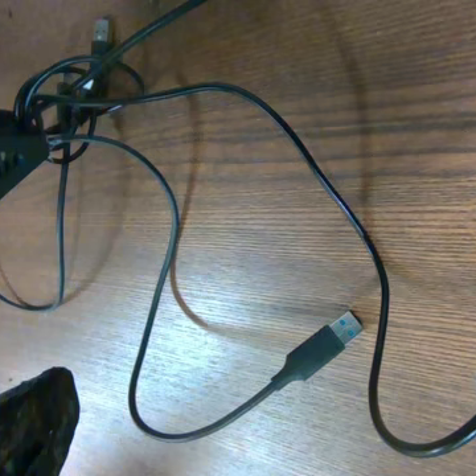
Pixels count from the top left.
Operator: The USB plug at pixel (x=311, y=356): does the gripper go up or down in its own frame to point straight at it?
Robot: down
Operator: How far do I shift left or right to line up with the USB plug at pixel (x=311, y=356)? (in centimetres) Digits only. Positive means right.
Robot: 1.1
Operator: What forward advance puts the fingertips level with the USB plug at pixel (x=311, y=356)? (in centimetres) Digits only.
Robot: 10.4
